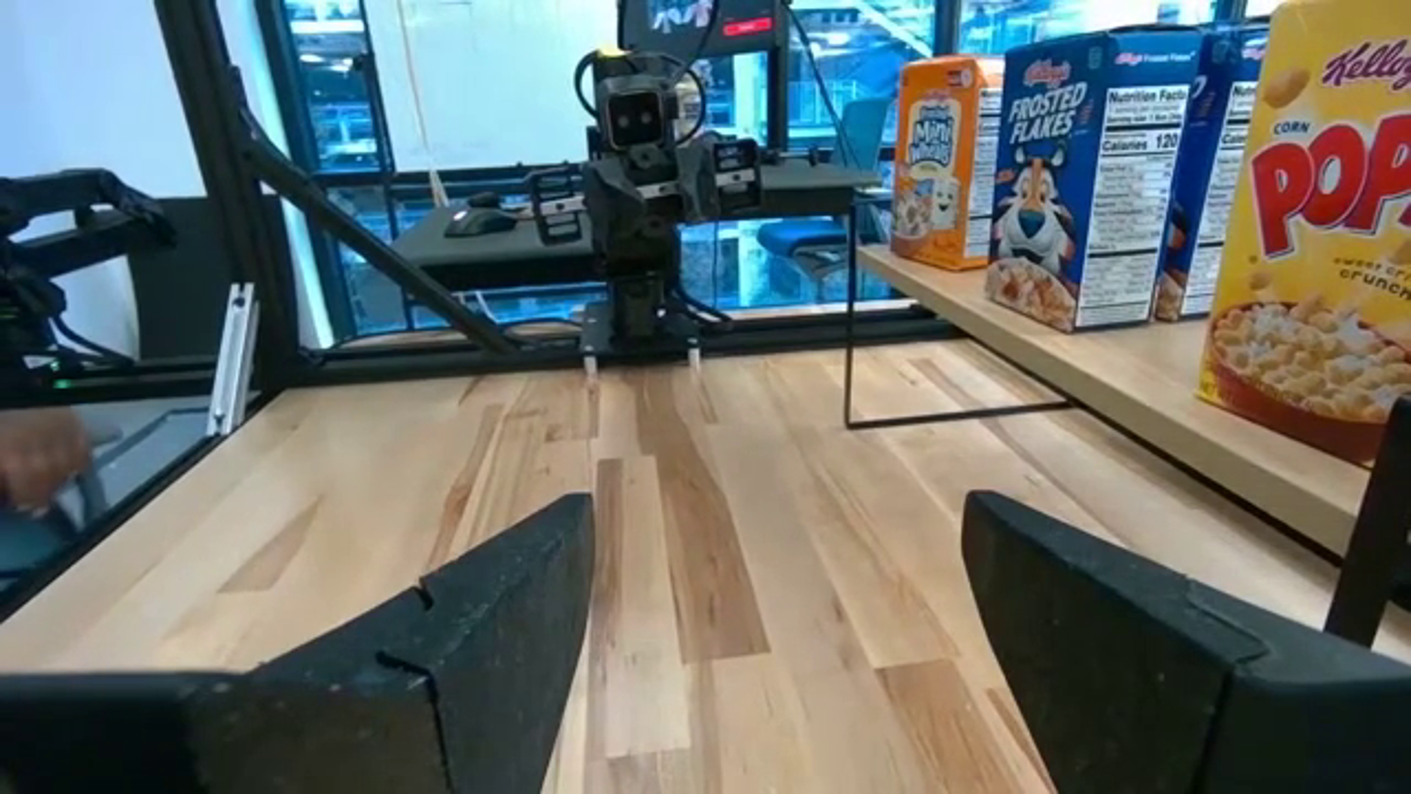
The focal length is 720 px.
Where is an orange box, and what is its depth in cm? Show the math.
Location: (949, 142)
Edge pixels: (939, 265), (953, 56)
Apparent span = sqrt((953 - 939)^2 + (265 - 56)^2) = 209 px
Real span: about 12.3 cm
Depth = focal length * real span / apparent span = 720 * 12.3 / 209 = 42.4 cm
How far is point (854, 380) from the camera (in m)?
0.693
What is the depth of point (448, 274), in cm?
106.7
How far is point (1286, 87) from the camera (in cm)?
20.0
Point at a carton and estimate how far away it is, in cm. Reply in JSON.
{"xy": [1231, 47], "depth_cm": 28.5}
